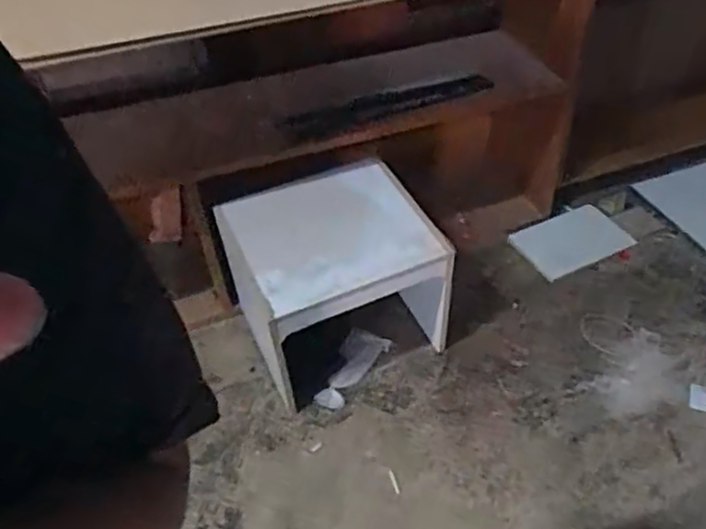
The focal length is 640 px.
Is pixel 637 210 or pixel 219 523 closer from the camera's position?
pixel 219 523

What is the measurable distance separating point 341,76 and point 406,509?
1127 mm

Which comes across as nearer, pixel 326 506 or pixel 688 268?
pixel 326 506

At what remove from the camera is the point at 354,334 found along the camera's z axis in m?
1.623

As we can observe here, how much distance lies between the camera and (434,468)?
143.0 centimetres

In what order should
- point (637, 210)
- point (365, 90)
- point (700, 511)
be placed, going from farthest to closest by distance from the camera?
point (637, 210), point (365, 90), point (700, 511)

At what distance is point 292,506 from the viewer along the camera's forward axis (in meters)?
1.384

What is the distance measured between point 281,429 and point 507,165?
1.005m

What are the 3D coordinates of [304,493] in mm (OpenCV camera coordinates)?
(-106, 502, 1405)

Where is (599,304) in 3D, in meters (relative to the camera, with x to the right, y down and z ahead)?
(0.678, 0.109, 1.717)

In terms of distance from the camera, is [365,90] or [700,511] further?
[365,90]

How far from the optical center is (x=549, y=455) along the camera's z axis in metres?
1.421

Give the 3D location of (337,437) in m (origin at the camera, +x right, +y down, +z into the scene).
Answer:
(-0.036, 0.401, 1.485)

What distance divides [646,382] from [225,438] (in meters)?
1.031

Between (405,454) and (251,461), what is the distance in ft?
1.144

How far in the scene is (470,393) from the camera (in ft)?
5.025

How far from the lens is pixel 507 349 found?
1.603m

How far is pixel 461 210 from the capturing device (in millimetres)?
2015

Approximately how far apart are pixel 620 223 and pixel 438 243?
82.9cm

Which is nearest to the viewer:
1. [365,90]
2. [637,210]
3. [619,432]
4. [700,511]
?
[700,511]

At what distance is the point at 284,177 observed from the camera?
1576mm

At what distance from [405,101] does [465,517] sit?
0.989 metres

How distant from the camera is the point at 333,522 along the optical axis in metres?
1.351
